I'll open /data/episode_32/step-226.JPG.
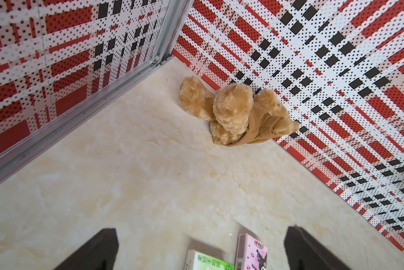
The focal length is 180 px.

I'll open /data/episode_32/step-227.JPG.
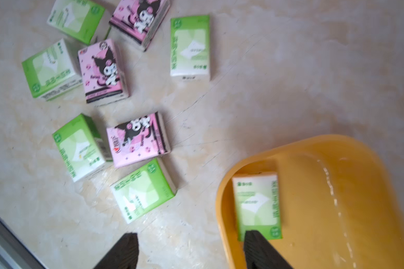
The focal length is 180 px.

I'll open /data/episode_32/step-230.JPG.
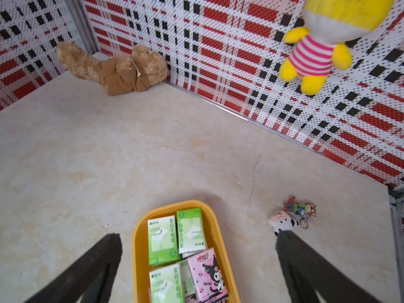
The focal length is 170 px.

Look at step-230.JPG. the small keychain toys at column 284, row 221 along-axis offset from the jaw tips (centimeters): 22
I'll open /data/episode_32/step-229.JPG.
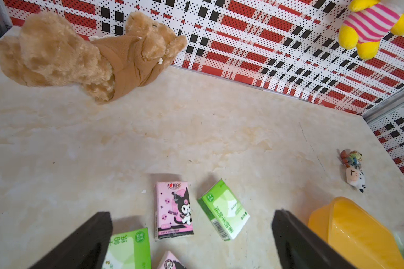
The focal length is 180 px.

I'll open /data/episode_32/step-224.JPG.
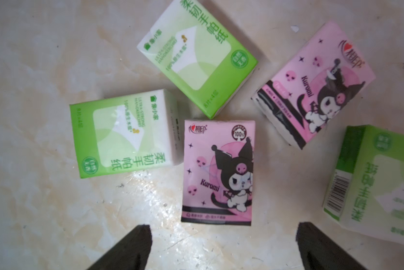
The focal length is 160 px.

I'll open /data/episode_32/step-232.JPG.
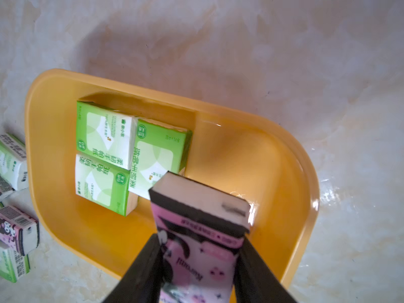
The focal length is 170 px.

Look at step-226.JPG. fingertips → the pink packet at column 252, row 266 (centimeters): 28
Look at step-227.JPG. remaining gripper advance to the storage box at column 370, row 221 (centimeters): 7
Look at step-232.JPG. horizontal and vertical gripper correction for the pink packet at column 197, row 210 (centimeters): right 0; up 3
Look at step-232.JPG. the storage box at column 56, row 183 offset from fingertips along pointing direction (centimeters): 9
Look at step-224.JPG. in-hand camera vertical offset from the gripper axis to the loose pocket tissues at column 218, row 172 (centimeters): up 2
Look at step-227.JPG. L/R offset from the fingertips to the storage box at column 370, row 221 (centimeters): right 19
